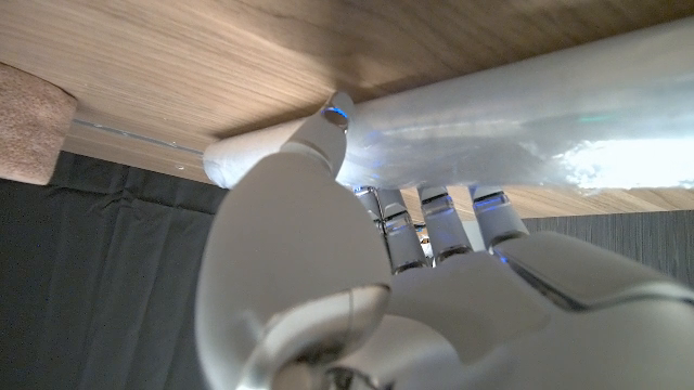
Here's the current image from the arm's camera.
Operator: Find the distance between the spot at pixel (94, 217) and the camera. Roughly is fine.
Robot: 565 mm.
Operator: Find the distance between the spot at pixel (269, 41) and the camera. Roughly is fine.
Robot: 91 mm.
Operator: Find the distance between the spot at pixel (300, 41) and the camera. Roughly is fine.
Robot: 88 mm.
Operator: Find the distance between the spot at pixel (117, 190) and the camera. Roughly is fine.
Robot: 576 mm.
